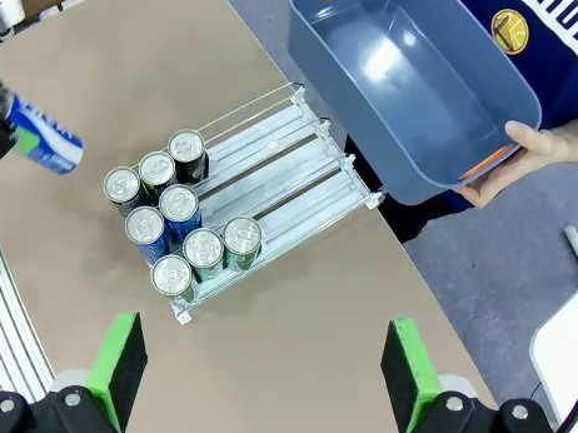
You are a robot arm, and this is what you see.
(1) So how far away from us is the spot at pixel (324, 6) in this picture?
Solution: Depth: 54.8 cm.
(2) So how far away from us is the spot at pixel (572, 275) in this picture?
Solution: Depth: 178.5 cm.
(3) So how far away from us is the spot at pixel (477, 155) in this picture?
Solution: Depth: 54.6 cm.
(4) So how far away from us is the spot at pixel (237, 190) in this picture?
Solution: Depth: 73.3 cm.
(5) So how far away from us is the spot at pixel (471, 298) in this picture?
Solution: Depth: 169.9 cm.
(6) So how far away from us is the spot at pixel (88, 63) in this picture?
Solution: Depth: 77.6 cm.
